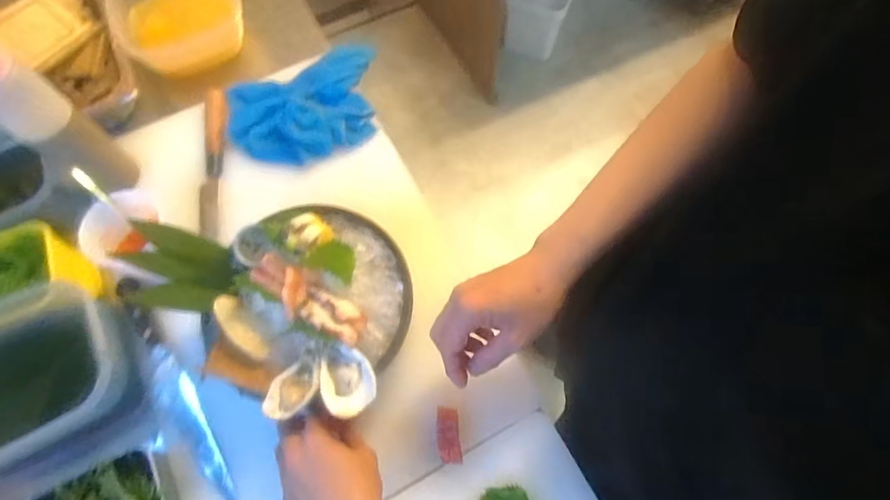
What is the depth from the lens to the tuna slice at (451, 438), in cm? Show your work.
Edges: (445, 406), (451, 464)
Physical span across the view ≈ 6.2 cm
Span in pixels = sqrt((451 - 445)^2 + (464 - 406)^2) = 58 px
Focal length ≈ 490 px
Distance = focal length * physical span / span in pixels = 490 * 6.2 / 58 = 52.4 cm
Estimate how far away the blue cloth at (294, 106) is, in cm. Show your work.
Edges: (228, 109), (374, 54)
Physical span across the view ≈ 22.4 cm
Span in pixels = sqrt((374 - 228)^2 + (109 - 54)^2) = 156 px
Distance = focal length * physical span / span in pixels = 490 * 22.4 / 156 = 70.4 cm
